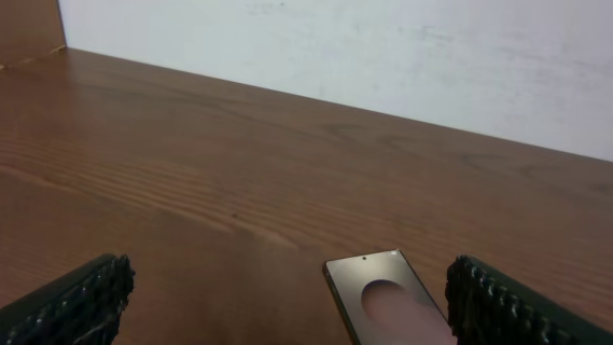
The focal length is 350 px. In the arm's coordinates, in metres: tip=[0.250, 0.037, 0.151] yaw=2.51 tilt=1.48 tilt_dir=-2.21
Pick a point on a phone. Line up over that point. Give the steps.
Phone: at (391, 316)
Going straight down, the gripper lands: below the picture
Error right in the picture ≈ 0.101 m
Error up in the picture ≈ 0.099 m
Picture right, in the arm's axes = (cos(yaw), sin(yaw)) = (cos(2.51), sin(2.51)) = (-0.807, 0.590)
Picture up, in the arm's axes = (-sin(yaw), cos(yaw)) = (-0.590, -0.807)
Move = error right × picture right + error up × picture up = 0.101 × (-0.807, 0.590) + 0.099 × (-0.590, -0.807) = (-0.140, -0.020) m
Target = tip + move = (0.250, 0.037) + (-0.140, -0.020) = (0.110, 0.017) m
Distance to move = √((-0.140)² + (-0.020)²) = 0.141 m
Lined up before the move (within 0.02 m)? 0.141 ≥ 0.02, so no
